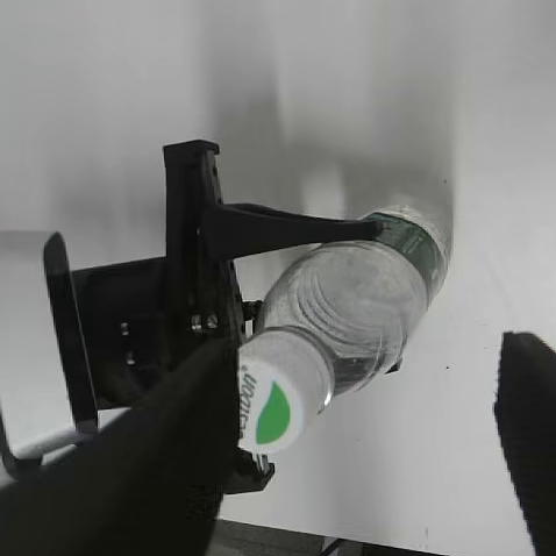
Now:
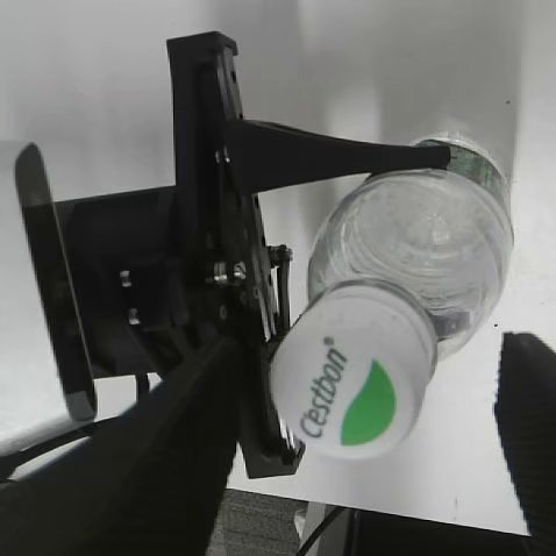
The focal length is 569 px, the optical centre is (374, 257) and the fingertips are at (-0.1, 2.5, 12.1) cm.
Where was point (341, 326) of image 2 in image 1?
[253, 357]
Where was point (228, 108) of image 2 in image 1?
[209, 196]
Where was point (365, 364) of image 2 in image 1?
[268, 385]
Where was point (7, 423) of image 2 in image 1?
[31, 432]
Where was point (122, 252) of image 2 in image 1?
[123, 309]
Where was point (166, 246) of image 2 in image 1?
[157, 303]
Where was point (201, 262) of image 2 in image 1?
[183, 315]
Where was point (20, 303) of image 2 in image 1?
[40, 348]
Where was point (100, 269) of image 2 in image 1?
[106, 321]
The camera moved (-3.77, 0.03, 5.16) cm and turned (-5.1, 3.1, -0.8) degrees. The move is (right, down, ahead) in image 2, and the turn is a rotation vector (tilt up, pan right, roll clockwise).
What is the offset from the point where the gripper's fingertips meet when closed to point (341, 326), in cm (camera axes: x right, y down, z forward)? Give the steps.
Match in image 1: (253, 357)
Lens distortion: small
Without the rotation = (253, 357) rotated by (5.1, -3.1, 0.8) degrees = (221, 305)
Disparity in x = 221 - 341 = -120 px
Pixels from centre = 221 - 374 = -153 px
Depth = (focal length * move right - pixels from centre * move ahead) / disparity = (569 * (-3.77) - (-153) * 5.16) / (-120) = (-2145.13 - (-789.48)) / (-120) = -1355.65 / (-120) = 11.3 cm
Right of the camera = (x - centre x) * depth / focal length = (341 - 374) * 11.3 / 569 = -0.7 cm
Down from the camera = (y - centre y) * depth / focal length = (326 - 257) * 11.3 / 569 = 1.4 cm
From the fingertips = (right, down, depth) - fingertips = (-0.7, 1.4, 11.3) - (-0.1, 2.5, 12.1) = (-0.6, -1.1, -0.8) cm
Between the fingers? maybe
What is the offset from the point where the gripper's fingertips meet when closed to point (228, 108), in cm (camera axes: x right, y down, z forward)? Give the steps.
Match in image 1: (209, 196)
Lens distortion: small
Without the rotation = (209, 196) rotated by (5.1, -3.1, 0.8) degrees = (174, 140)
Disparity in x = 174 - 228 = -54 px
Pixels from centre = 174 - 374 = -200 px
Depth = (focal length * move right - pixels from centre * move ahead) / disparity = (569 * (-3.77) - (-200) * 5.16) / (-54) = (-2145.13 - (-1032)) / (-54) = -1113.13 / (-54) = 20.6 cm
Right of the camera = (x - centre x) * depth / focal length = (228 - 374) * 20.6 / 569 = -5.3 cm
Down from the camera = (y - centre y) * depth / focal length = (108 - 257) * 20.6 / 569 = -5.4 cm
From the fingertips = (right, down, depth) - fingertips = (-5.3, -5.4, 20.6) - (-0.1, 2.5, 12.1) = (-5.2, -7.9, 8.5) cm
Between the fingers? no
